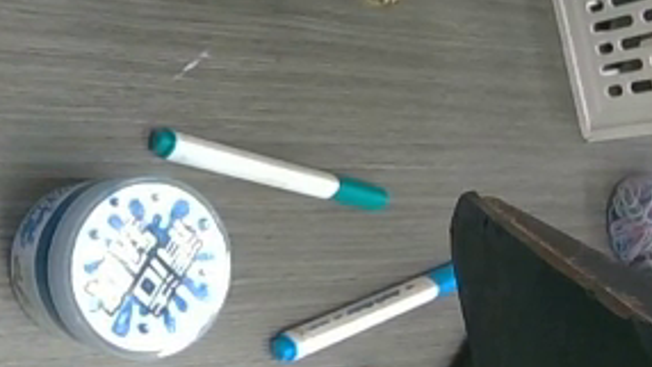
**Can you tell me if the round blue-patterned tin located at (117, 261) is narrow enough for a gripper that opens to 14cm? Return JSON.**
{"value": true}

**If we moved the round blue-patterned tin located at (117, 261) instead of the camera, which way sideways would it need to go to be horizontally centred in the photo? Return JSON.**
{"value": "right"}

